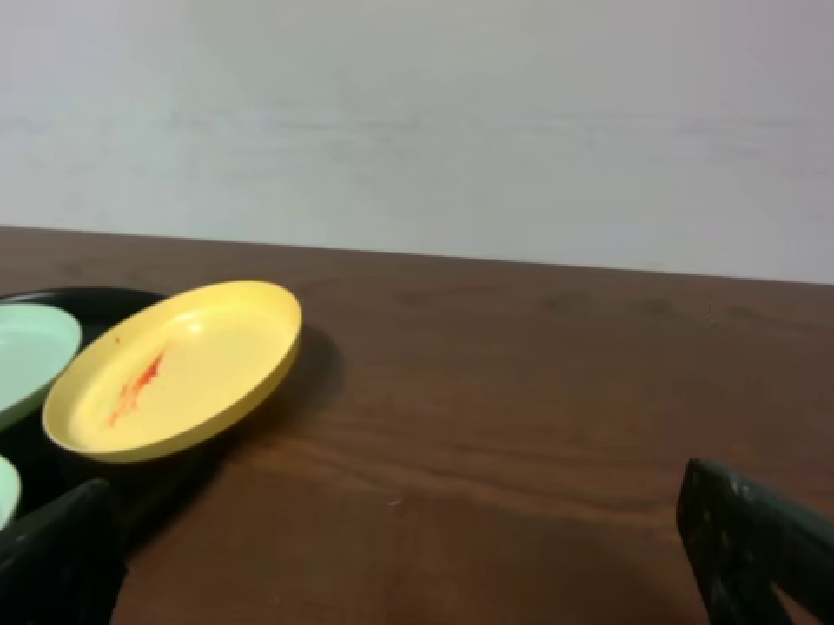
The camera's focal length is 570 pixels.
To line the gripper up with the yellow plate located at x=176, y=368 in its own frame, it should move 15 cm left and 14 cm down.
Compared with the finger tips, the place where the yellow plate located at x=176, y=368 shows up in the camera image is higher.
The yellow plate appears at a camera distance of 41 cm.
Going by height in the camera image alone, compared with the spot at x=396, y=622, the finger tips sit higher.
